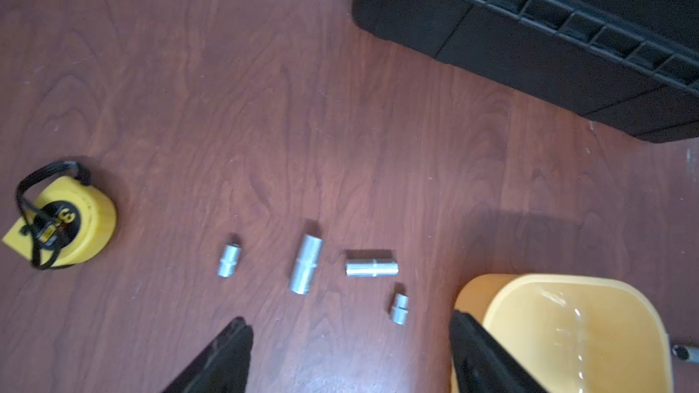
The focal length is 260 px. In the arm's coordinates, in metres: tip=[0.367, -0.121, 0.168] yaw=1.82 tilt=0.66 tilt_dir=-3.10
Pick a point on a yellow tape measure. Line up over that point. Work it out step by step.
Yellow tape measure: at (63, 229)
Spot straight below the gripper: (328, 260)
Error right in the image ~ -0.199 m
Error up in the image ~ 0.029 m
Image right, in the arm's axes = (cos(yaw), sin(yaw)) = (cos(1.82), sin(1.82)) = (-0.247, 0.969)
Image up, in the arm's axes = (-sin(yaw), cos(yaw)) = (-0.969, -0.247)
Move = error right * image right + error up * image up = -0.199 * (-0.247, 0.969) + 0.029 * (-0.969, -0.247) = (0.021, -0.200) m
New position = tip + move = (0.367, -0.121) + (0.021, -0.200) = (0.388, -0.321) m
Length of the move = sqrt(0.021**2 + (-0.200)**2) = 0.201 m
Lined up before moving (within 0.02 m)? 0.201 >= 0.02, so no
